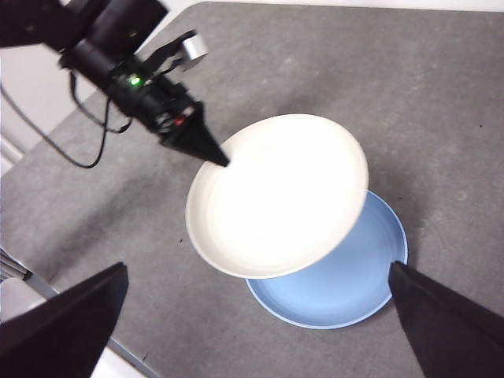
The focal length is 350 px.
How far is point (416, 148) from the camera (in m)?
0.509
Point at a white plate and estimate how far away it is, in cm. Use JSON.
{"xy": [276, 194], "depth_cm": 39.0}
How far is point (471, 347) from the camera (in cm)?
8.2
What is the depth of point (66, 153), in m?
0.728
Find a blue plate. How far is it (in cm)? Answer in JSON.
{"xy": [353, 292], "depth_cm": 41.1}
